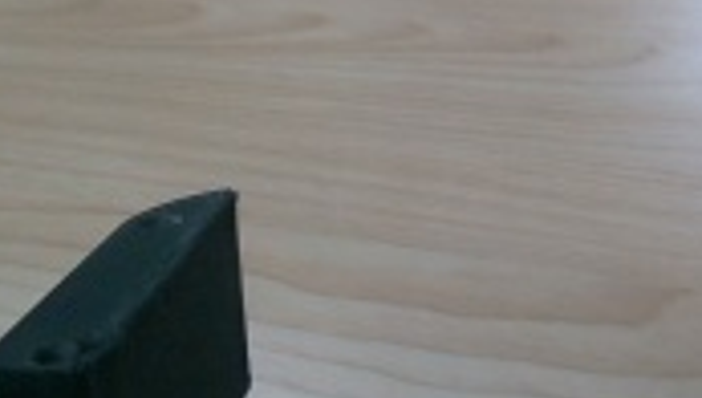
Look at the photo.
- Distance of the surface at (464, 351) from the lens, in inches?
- Roughly 8.8 in from the viewpoint.
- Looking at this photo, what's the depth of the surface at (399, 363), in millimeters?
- The surface at (399, 363) sits about 225 mm away.
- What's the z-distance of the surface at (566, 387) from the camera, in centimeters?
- Roughly 21.2 cm.
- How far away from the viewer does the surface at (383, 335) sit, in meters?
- 0.232 m from the camera.
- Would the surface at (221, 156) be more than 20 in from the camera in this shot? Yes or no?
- no
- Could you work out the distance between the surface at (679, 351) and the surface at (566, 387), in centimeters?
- Close to 3.0 cm.
